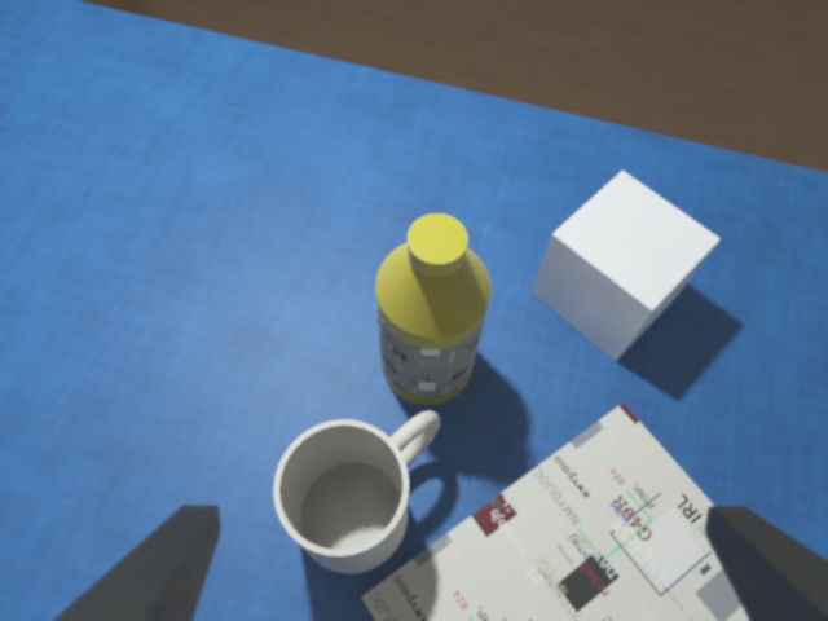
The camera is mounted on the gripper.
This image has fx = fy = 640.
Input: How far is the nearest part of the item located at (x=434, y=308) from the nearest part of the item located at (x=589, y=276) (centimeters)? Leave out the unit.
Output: 6.4
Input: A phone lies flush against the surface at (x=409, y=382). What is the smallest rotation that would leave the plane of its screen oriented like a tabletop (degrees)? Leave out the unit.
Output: 90
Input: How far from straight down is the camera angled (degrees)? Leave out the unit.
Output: 28
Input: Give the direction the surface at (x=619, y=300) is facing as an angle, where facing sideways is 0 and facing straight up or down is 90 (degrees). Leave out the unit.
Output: 0
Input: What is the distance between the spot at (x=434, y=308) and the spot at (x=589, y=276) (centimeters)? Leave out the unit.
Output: 13.0
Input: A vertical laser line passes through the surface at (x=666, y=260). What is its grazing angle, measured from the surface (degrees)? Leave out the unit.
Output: 90
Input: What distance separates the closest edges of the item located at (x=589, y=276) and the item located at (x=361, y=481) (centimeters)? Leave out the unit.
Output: 13.2
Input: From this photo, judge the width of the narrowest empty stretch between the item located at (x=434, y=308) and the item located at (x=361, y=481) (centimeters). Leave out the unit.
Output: 2.3
